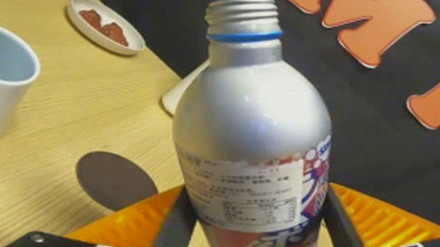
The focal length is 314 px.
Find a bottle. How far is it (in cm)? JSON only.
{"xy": [252, 143], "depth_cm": 10.0}
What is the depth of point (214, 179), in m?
0.107
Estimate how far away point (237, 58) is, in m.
0.108
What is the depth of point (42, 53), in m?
0.336
